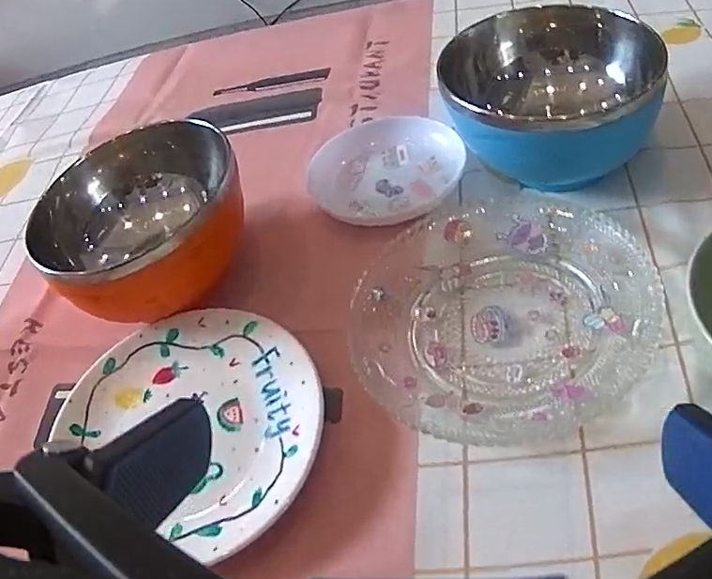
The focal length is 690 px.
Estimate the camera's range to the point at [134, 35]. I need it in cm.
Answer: 162.9
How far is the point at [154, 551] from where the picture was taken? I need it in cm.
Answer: 7.1
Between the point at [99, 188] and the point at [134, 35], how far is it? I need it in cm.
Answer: 143.6
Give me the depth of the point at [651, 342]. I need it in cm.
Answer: 28.3
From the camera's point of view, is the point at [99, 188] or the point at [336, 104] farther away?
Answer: point at [336, 104]
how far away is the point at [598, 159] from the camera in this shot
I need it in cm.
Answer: 32.1
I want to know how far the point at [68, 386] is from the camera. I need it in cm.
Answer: 35.4
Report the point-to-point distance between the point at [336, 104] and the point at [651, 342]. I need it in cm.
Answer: 28.0
